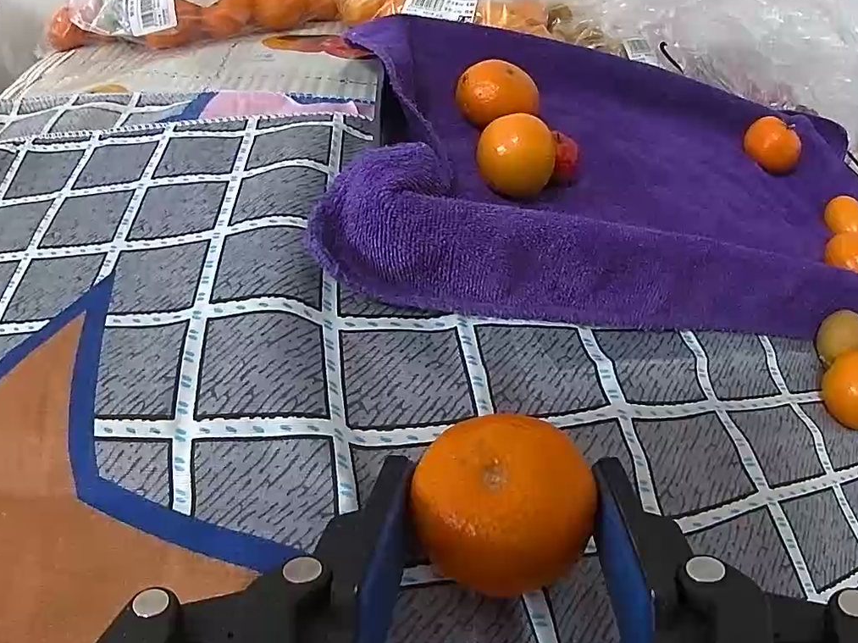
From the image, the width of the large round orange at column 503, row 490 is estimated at 3.7cm.
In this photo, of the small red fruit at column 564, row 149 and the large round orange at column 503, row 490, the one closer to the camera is the large round orange.
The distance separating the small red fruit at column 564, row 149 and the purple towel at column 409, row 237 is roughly 10.7cm.
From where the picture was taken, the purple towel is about 14.3cm away.
